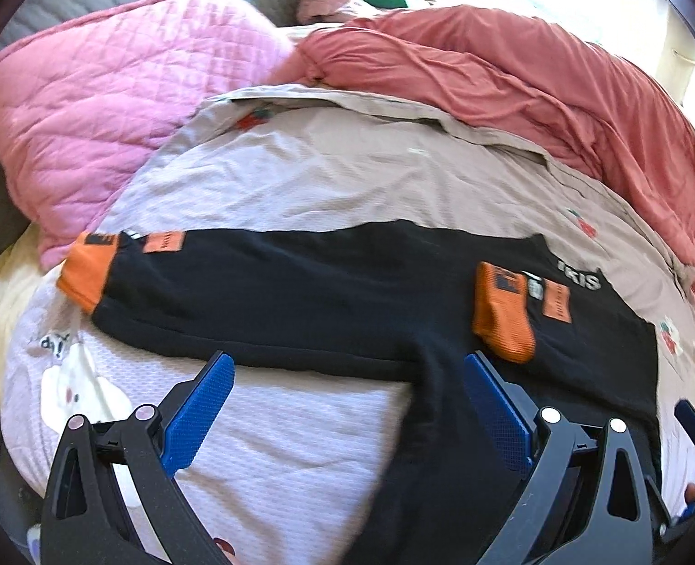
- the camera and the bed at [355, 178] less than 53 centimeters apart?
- yes
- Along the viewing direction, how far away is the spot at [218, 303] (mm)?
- The spot at [218, 303] sits 201 millimeters from the camera.
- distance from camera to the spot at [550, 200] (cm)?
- From the viewpoint of this photo, the spot at [550, 200] is 35.9 centimeters away.
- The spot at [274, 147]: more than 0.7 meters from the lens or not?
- no
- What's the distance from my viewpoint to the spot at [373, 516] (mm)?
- The spot at [373, 516] is at a depth of 118 millimeters.
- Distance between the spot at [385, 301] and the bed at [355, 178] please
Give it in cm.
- The 3D distance between the spot at [385, 301] and the bed at [355, 178] comes to 17.1 centimeters.
